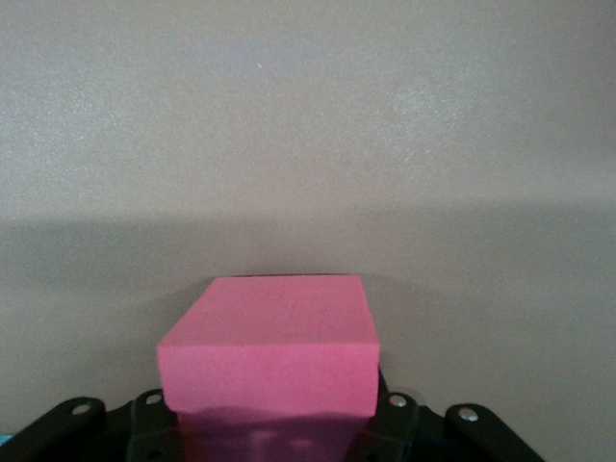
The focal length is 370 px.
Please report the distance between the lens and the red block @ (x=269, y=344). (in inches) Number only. 3.8
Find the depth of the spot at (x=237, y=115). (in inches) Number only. 6.0
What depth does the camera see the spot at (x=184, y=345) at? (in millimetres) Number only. 98
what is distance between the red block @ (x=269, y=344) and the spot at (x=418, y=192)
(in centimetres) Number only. 9.6
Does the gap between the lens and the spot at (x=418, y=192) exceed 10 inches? No.
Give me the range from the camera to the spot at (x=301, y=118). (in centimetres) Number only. 15.3
